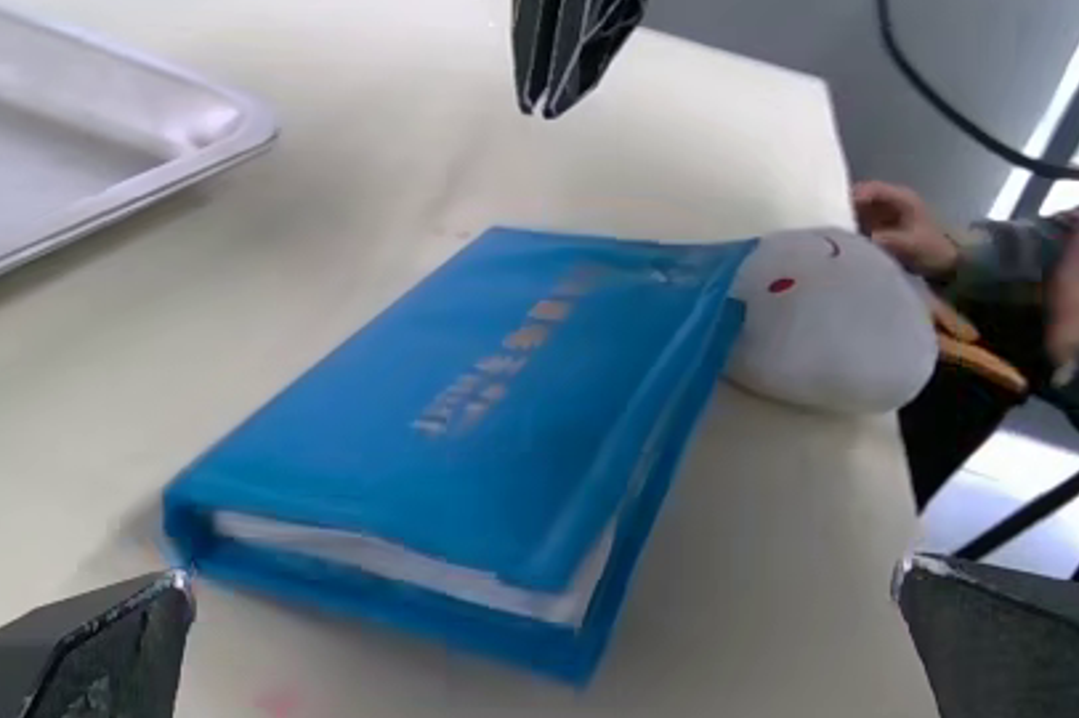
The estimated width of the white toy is 49mm.
